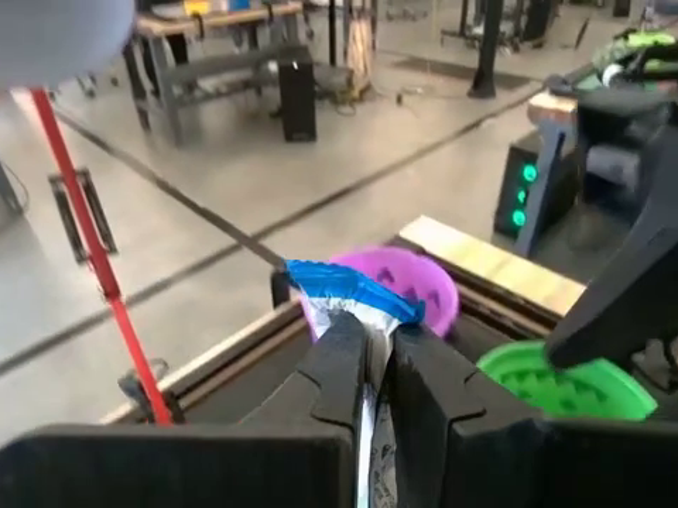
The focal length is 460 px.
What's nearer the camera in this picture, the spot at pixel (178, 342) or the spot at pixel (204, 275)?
The spot at pixel (178, 342)
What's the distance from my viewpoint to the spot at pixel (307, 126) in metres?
~3.46 m
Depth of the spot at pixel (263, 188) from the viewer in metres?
~2.92 m
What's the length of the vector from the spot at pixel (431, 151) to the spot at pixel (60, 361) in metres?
~2.61 m
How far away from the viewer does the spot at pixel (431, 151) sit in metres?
~3.30 m
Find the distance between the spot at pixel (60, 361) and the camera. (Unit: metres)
~1.75 m
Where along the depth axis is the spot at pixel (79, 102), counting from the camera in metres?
~4.49 m
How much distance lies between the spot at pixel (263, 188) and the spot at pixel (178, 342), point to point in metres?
~1.35 m
